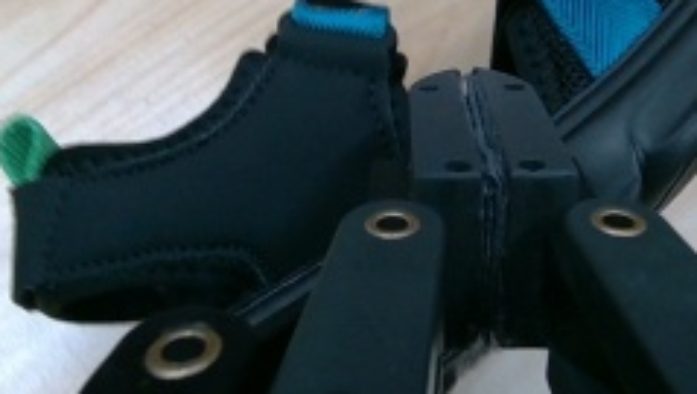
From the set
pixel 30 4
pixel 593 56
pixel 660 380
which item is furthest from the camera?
pixel 30 4

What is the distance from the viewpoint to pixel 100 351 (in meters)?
0.172

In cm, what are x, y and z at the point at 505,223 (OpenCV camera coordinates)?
(2.2, 0.4, 8.6)

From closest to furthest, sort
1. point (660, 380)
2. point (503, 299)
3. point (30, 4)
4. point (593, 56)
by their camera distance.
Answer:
1. point (660, 380)
2. point (503, 299)
3. point (593, 56)
4. point (30, 4)

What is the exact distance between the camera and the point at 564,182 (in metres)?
0.082

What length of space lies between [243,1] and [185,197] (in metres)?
0.129

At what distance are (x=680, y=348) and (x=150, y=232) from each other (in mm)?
79

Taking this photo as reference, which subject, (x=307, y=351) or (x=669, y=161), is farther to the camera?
(x=669, y=161)

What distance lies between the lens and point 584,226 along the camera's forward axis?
0.243 feet

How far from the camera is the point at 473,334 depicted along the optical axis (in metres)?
0.090

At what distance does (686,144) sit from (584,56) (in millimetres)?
35

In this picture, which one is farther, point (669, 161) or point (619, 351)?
point (669, 161)

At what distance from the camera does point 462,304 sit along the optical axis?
0.088 meters

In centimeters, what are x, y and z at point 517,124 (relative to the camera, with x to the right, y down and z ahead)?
(2.6, -1.1, 9.5)

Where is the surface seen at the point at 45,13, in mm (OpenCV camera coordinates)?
(-100, -61, 216)

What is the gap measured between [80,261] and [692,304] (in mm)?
88

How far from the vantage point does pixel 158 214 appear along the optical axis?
106 mm

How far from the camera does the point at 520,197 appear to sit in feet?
0.274

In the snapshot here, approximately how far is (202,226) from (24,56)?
139 millimetres

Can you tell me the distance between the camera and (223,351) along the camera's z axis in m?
0.064

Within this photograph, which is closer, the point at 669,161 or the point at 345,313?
the point at 345,313

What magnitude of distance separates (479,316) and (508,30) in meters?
0.084

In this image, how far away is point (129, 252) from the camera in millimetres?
105
